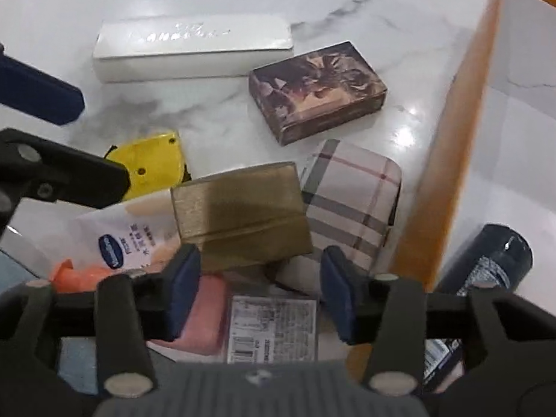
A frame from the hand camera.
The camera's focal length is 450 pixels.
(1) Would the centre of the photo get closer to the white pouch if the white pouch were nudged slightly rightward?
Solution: yes
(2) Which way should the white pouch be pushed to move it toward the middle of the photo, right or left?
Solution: right
